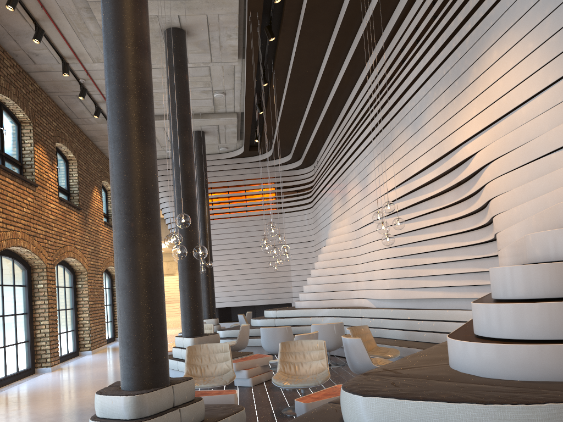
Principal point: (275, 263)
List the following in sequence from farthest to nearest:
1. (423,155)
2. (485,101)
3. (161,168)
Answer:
(161,168) > (423,155) > (485,101)

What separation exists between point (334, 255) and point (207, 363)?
5.53 metres

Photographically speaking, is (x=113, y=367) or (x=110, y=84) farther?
(x=113, y=367)

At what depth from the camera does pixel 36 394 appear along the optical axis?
7.65 meters

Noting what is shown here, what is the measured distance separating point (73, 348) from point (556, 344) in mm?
12541

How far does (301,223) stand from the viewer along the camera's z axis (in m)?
16.0

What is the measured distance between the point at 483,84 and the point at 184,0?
16.4 ft

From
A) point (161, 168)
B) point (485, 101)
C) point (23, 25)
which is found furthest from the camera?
point (161, 168)

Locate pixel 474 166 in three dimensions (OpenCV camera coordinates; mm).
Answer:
(2160, -1059, 5279)

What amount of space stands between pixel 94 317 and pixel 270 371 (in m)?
7.67

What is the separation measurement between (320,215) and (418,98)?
7.79 metres

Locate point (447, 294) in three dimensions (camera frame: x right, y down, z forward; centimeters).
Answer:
(257, 46, 724)

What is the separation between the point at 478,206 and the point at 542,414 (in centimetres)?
419

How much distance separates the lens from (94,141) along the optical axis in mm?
14377

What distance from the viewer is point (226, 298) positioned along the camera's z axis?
16.7 metres

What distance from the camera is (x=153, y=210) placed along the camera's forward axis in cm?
382

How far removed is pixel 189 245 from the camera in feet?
26.7

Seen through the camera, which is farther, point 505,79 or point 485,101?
point 485,101

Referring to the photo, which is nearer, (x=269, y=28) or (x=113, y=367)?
(x=269, y=28)

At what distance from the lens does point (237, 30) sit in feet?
28.1

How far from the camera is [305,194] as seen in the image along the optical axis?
16.4m

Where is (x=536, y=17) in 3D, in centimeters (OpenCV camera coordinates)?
(215, -203, 400)

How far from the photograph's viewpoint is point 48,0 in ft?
24.9
